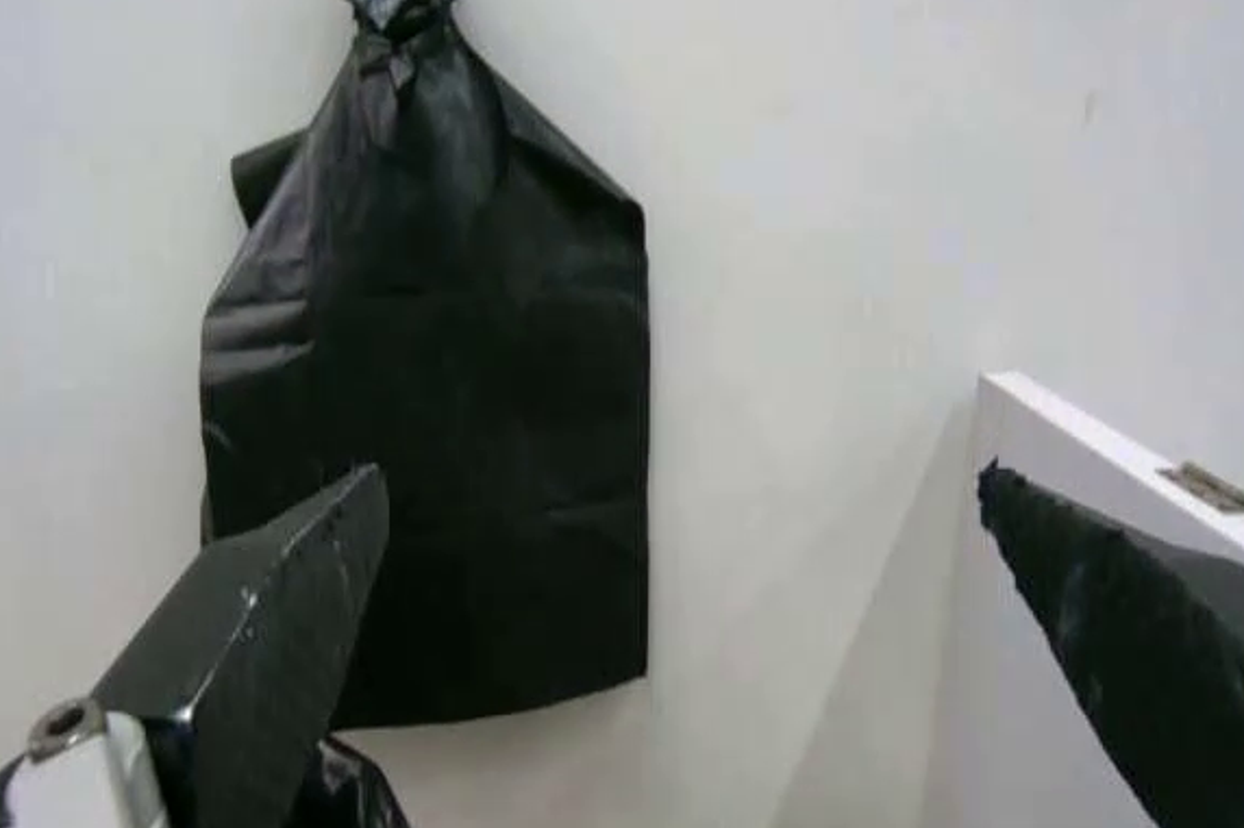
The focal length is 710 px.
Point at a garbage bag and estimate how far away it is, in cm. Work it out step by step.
Pixel: (429, 314)
Edge pixels: (203, 339), (647, 339)
Size in pixels = 647 - 203 = 444 px
True size: about 30.7 cm
Distance from the camera = focal length * true size / size in pixels = 710 * 30.7 / 444 = 49.1 cm
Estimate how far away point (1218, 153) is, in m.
0.528
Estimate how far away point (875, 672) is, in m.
0.620
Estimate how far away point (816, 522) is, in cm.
58.8
